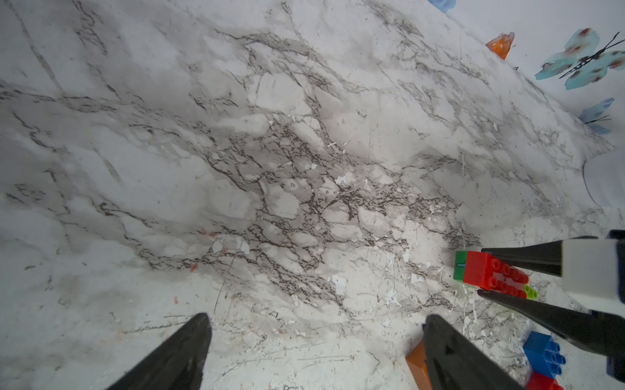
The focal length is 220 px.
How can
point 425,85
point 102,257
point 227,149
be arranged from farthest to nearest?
point 425,85 → point 227,149 → point 102,257

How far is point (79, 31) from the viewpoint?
0.16m

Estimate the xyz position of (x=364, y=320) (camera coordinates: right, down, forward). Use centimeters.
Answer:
(4.5, 10.4, 20.0)

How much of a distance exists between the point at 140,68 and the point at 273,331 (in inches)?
8.56

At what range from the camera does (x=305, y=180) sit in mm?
205

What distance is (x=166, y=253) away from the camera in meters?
0.15

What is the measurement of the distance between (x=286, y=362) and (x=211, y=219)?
0.12m

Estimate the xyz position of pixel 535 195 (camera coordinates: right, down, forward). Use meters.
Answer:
(0.350, -0.005, 0.348)

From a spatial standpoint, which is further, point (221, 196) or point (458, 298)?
point (458, 298)

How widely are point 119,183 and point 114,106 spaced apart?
0.178ft

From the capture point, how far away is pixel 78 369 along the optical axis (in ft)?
0.42

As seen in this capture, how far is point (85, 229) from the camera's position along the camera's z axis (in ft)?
0.46

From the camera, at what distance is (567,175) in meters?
0.40

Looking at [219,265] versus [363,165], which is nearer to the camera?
[219,265]

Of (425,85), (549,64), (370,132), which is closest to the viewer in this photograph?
(370,132)

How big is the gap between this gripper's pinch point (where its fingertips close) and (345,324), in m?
0.11

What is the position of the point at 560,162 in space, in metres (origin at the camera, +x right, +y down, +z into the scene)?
(0.451, -0.063, 0.402)

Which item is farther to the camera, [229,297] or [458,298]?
[458,298]

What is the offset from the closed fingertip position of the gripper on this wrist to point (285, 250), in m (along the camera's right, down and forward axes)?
(-0.025, -0.010, 0.090)

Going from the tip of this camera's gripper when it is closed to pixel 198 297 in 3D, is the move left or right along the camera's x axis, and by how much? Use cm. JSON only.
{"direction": "left", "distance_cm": 8.3}

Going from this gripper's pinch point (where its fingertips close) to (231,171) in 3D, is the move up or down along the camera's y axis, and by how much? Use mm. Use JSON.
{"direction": "up", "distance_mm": 71}

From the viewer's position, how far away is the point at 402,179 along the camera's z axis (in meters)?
0.25

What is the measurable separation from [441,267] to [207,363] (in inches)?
9.43

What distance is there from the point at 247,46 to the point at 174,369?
23.3 centimetres

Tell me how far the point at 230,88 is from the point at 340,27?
156 millimetres

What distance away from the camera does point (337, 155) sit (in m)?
0.22

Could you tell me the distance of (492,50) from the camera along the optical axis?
1.339ft
